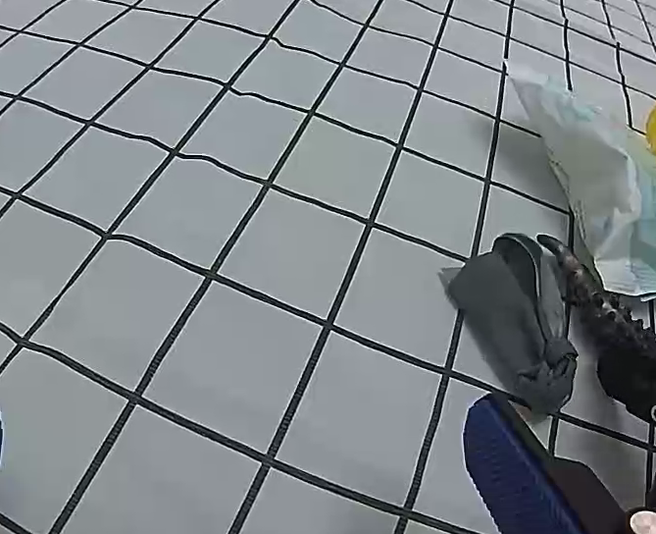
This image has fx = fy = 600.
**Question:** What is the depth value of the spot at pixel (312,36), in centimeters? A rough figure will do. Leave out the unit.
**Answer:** 28

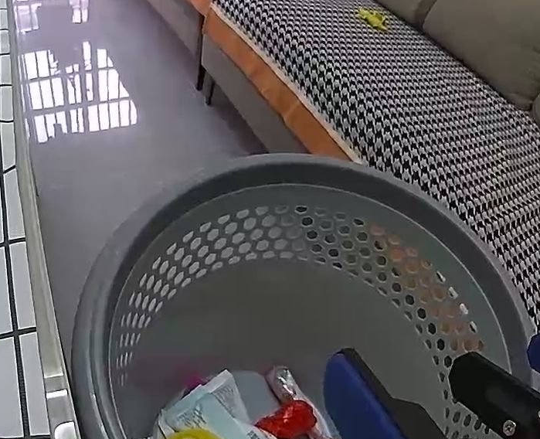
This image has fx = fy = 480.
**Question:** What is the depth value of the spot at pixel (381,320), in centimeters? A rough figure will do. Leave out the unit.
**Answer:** 36

